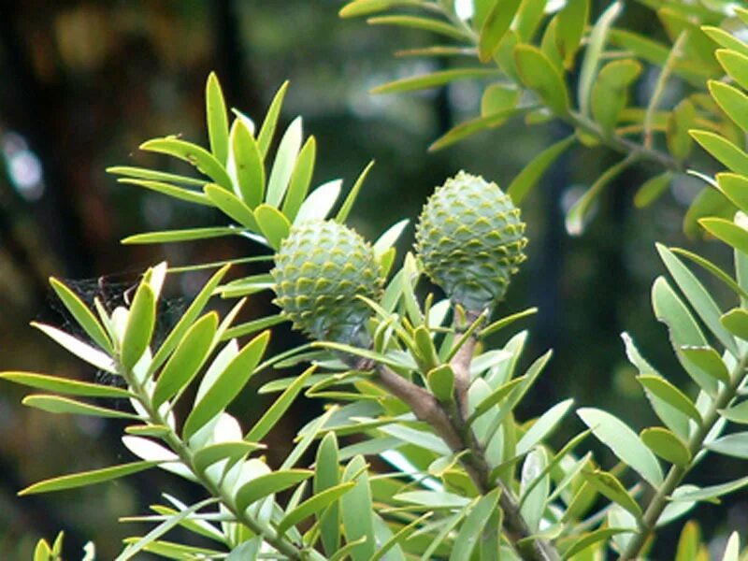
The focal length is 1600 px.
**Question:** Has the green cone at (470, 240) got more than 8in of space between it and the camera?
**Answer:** Yes

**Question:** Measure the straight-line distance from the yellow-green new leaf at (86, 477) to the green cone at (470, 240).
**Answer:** roughly 4.2in

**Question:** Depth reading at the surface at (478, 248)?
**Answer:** 15.0in.

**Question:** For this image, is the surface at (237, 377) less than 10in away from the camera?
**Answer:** No

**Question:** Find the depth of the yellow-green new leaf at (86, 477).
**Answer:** Looks like 13.5in.

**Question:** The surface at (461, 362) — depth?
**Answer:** Depth: 14.4in.

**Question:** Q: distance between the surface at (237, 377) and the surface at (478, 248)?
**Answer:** The distance is about 2.9in.

